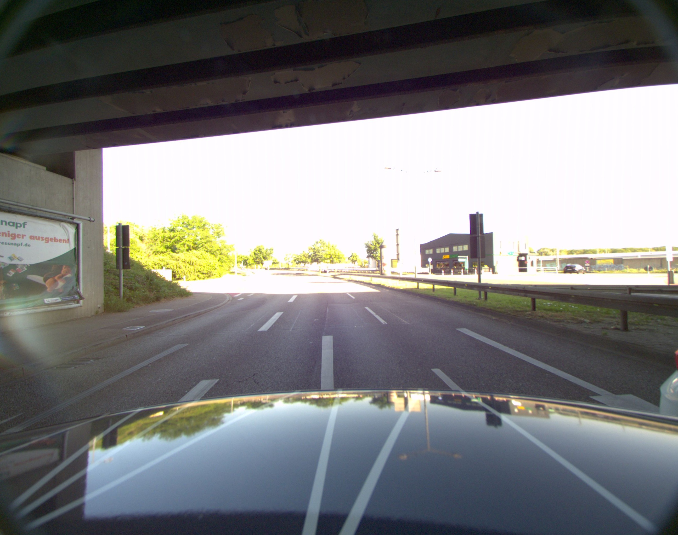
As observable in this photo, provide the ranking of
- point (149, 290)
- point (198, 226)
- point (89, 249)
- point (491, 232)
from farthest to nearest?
1. point (198, 226)
2. point (491, 232)
3. point (149, 290)
4. point (89, 249)

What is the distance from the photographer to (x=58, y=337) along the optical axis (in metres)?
6.07

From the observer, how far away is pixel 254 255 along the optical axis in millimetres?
56095

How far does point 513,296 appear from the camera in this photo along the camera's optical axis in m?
6.99

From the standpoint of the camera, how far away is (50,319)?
6915 millimetres

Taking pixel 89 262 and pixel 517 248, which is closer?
pixel 89 262

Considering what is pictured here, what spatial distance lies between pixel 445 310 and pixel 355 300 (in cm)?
488

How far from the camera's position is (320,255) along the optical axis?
205 ft

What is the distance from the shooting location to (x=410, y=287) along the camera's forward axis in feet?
54.7

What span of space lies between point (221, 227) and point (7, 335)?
2175 inches

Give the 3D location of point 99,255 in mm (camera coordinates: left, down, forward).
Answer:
(8450, -514, 8352)

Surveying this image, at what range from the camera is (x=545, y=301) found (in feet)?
19.3

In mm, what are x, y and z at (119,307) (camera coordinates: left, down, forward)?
(8224, 1406, 8870)

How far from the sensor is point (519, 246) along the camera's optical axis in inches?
1727

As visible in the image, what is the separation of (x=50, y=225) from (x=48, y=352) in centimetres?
416

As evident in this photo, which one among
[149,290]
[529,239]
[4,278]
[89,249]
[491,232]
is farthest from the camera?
[529,239]

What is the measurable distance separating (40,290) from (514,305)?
1485cm

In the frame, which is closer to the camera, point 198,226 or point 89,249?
point 89,249

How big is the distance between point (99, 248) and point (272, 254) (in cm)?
4980

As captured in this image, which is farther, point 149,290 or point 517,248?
point 517,248

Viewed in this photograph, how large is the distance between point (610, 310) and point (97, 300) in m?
14.1

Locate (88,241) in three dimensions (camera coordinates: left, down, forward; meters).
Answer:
(8.43, -0.96, 7.97)

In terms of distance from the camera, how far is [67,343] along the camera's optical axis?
5.66 m
